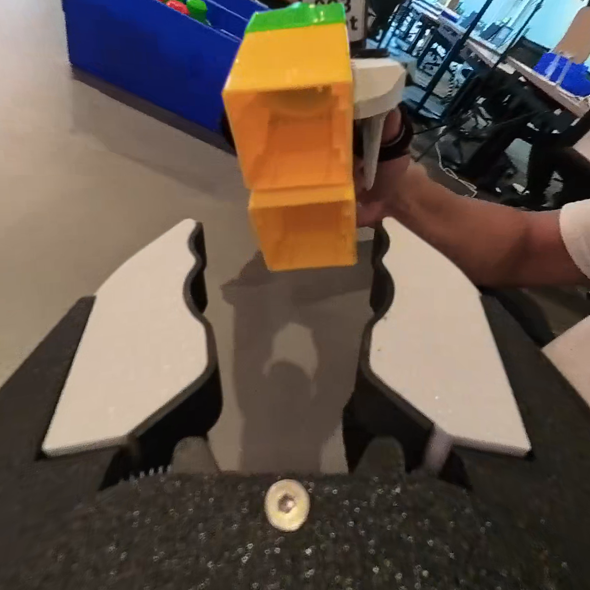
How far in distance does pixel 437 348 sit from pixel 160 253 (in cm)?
7.6

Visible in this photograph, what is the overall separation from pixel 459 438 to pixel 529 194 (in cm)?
329.0

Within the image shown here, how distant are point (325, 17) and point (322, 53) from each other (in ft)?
0.088

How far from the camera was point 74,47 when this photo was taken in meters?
0.353

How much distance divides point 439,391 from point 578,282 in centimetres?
44.8

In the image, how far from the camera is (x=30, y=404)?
6.8 cm

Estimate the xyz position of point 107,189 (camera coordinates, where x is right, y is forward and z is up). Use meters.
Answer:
(-0.147, 0.281, 0.084)

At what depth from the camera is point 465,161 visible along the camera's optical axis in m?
3.122

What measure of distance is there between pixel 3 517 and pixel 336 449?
196 mm

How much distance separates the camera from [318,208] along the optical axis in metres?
0.108

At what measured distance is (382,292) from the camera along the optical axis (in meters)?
0.098

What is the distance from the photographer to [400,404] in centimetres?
6.9

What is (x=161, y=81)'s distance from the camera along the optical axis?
36.3cm

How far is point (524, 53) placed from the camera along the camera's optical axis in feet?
12.005

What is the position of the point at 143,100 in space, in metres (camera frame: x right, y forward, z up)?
(-0.167, 0.382, 0.217)

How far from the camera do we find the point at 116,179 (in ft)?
0.959

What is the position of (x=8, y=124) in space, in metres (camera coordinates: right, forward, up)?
(-0.231, 0.281, 0.139)
